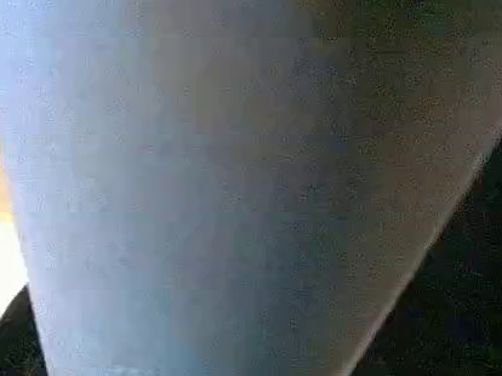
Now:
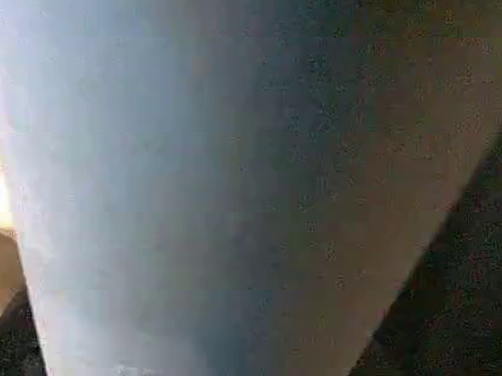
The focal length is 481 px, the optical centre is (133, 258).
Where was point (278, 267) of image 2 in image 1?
on the gripper
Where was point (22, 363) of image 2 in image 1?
on the gripper
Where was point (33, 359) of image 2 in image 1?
on the gripper
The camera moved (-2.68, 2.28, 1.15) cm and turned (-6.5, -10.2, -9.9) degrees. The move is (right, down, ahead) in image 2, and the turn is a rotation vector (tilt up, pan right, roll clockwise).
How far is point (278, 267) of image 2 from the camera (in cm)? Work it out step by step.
In image 1: it moves with the camera, so can't triangulate
Depth ≈ 4.7 cm
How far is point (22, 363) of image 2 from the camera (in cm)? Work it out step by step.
In image 1: it moves with the camera, so can't triangulate
Depth ≈ 8.0 cm
